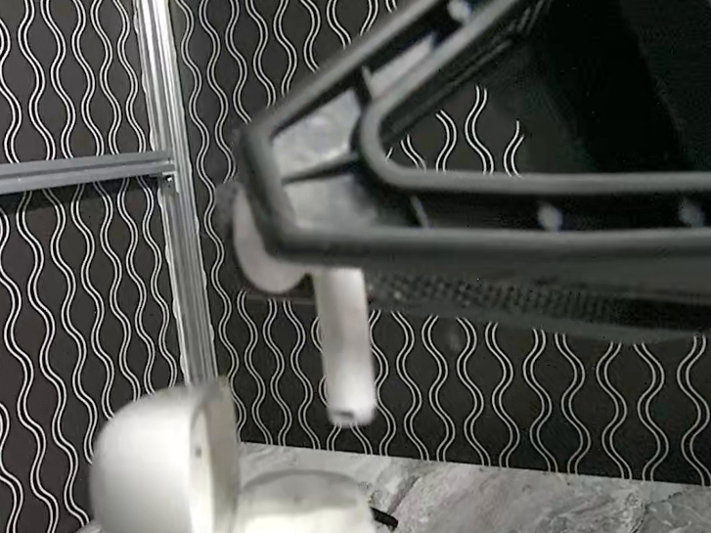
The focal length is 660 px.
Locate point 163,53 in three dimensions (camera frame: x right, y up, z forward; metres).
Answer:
(-0.292, 0.303, 0.962)

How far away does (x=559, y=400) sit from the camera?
0.824m

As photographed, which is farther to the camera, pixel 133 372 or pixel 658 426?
pixel 133 372

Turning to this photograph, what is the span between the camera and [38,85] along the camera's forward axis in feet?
2.592

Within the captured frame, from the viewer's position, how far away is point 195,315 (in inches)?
40.58

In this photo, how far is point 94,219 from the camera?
0.877 metres

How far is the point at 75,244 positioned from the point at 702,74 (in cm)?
86.5

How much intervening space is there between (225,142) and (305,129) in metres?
0.925

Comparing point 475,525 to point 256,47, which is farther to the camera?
point 256,47

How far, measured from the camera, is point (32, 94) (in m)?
0.782

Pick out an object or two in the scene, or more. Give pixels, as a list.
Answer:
- white earbud (340, 343)

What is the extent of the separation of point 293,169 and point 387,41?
1.9 centimetres

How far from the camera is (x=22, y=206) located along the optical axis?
0.773 meters

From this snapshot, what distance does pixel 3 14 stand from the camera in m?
0.743

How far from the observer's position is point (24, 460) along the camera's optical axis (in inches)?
29.87

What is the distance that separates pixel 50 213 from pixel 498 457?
0.649 m

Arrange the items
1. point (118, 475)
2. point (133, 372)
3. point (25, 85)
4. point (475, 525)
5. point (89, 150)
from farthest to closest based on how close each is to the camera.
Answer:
1. point (133, 372)
2. point (89, 150)
3. point (25, 85)
4. point (475, 525)
5. point (118, 475)

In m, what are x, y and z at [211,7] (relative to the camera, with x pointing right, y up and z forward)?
(-0.212, 0.354, 0.929)
